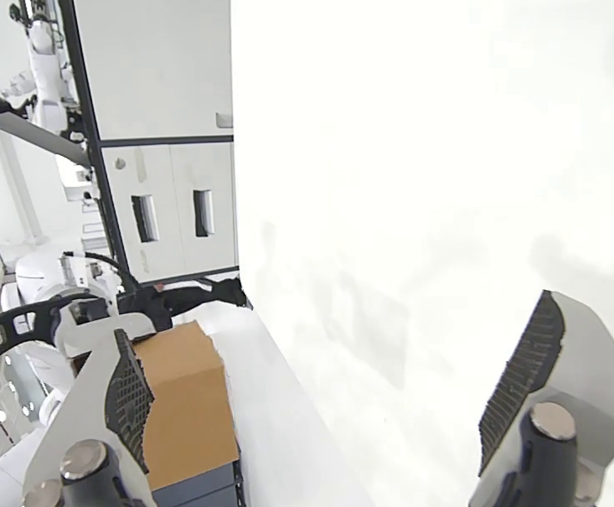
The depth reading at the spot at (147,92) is 85.0 centimetres.
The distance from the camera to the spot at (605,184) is 17.3 centimetres.
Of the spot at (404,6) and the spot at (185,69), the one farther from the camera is the spot at (185,69).
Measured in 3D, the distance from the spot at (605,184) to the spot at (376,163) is 18.8 centimetres.
